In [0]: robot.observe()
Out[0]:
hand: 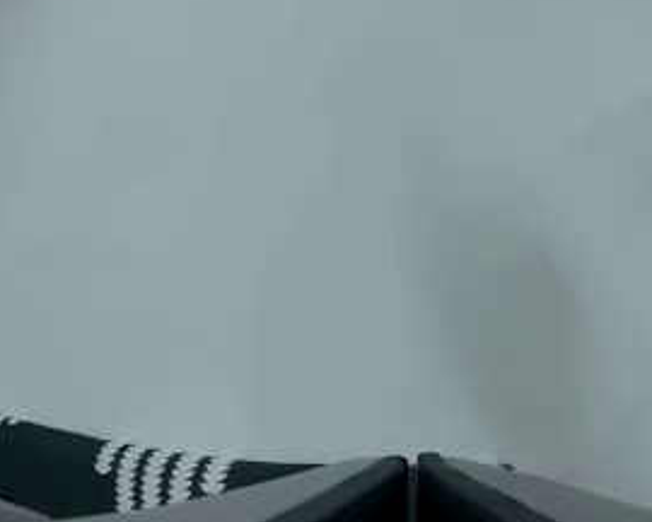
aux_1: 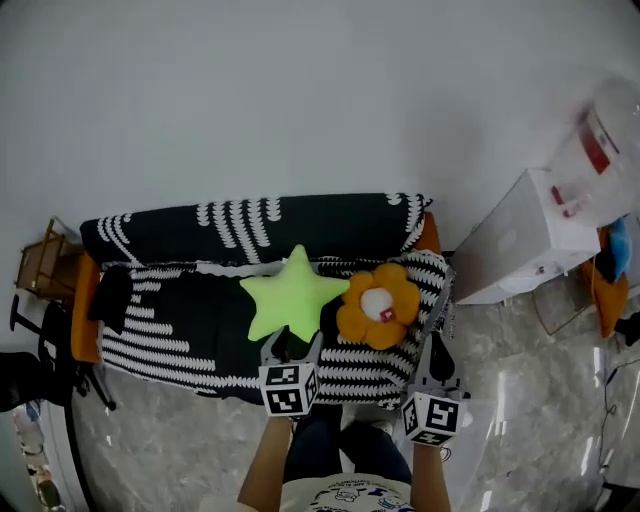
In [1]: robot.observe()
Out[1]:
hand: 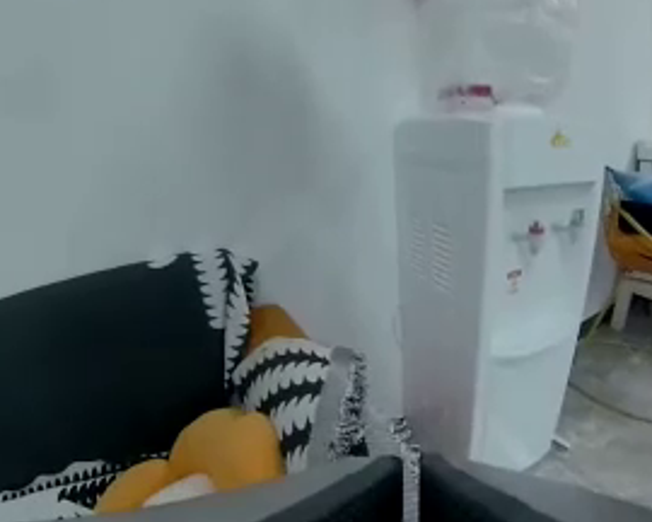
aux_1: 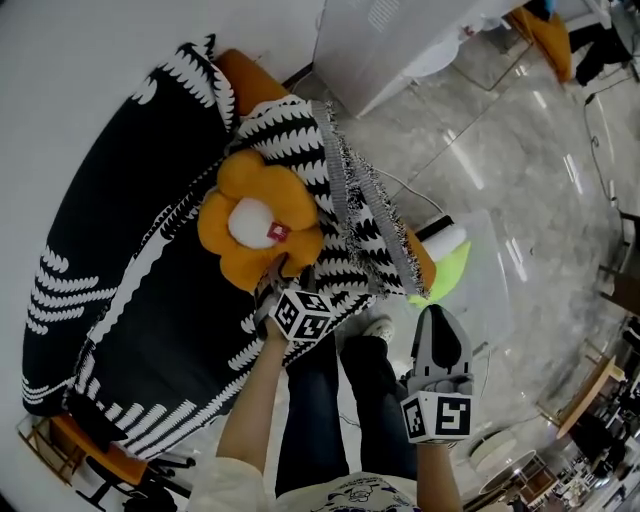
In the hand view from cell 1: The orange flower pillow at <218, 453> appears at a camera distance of 40.0 cm.
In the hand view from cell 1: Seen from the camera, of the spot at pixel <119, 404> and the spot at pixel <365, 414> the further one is the spot at pixel <119, 404>.
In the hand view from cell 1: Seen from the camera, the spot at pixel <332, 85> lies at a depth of 65.0 cm.
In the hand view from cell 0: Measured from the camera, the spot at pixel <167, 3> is 74.6 cm away.
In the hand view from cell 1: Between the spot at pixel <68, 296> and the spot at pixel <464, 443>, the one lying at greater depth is the spot at pixel <464, 443>.
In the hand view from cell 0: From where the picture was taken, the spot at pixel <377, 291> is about 58.5 cm away.
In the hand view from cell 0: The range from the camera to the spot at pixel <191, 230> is 68.7 cm.
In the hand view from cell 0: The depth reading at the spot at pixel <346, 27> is 62.2 cm.
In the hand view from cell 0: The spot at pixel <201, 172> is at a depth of 68.7 cm.
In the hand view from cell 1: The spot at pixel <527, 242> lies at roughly 54.0 cm from the camera.
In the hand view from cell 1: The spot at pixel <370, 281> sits 80.1 cm from the camera.
